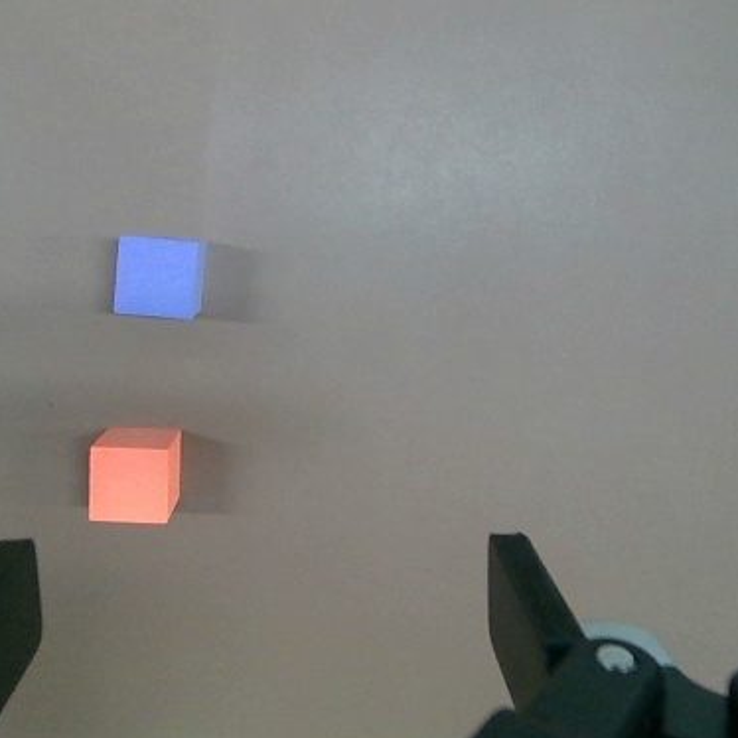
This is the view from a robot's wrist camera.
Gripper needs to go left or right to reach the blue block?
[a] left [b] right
[a]
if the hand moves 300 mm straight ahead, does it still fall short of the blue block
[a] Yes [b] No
[a]
